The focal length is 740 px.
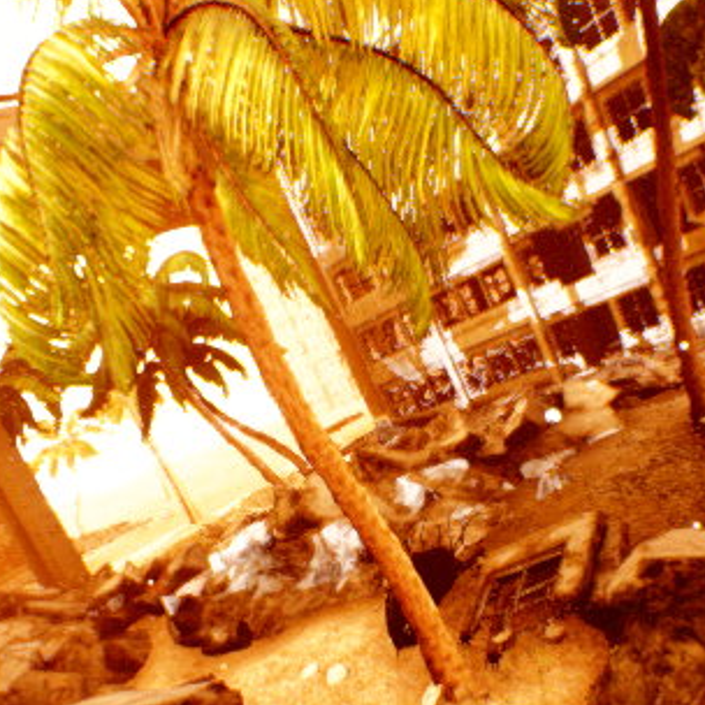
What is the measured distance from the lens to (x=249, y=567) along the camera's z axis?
47.1ft

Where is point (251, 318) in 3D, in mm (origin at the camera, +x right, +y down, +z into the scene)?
(-811, -210, 6256)

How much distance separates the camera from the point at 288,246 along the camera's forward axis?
7.86 meters

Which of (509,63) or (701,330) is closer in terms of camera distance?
(509,63)

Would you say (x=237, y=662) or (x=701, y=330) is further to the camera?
(x=701, y=330)

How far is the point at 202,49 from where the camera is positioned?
16.9 ft

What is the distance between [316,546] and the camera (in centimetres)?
1503

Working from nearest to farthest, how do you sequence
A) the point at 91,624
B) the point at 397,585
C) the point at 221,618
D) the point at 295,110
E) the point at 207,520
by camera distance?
1. the point at 295,110
2. the point at 397,585
3. the point at 221,618
4. the point at 91,624
5. the point at 207,520

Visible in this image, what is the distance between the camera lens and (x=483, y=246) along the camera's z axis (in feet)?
100

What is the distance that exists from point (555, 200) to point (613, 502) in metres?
8.63

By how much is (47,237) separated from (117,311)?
119 inches

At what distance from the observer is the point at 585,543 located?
8.41 m

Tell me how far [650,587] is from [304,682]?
16.8 ft

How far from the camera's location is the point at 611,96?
25767mm

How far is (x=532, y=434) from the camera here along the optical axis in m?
17.0

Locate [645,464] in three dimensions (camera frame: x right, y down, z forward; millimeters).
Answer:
(5685, 2236, 14013)

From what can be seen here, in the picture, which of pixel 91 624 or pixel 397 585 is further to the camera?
pixel 91 624

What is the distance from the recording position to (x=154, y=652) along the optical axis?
14.5m

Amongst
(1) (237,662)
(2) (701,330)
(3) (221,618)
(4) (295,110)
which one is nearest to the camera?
(4) (295,110)

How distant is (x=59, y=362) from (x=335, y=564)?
897 cm

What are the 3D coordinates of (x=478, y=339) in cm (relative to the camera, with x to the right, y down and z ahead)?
(539, -26, 3199)

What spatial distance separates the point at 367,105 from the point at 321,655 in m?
7.65

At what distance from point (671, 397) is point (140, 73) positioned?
16.6 meters
